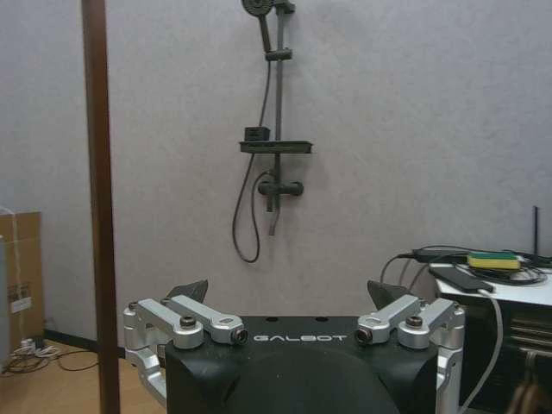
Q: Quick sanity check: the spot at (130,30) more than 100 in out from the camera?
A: no
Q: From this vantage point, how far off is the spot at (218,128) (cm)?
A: I'd say 122.4 cm.
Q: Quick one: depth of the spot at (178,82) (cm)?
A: The camera is 125.8 cm from the spot at (178,82).
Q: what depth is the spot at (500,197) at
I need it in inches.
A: 37.7 in, roughly.
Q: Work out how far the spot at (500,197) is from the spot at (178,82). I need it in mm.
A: roughly 1286 mm
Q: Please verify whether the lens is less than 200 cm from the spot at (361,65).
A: yes
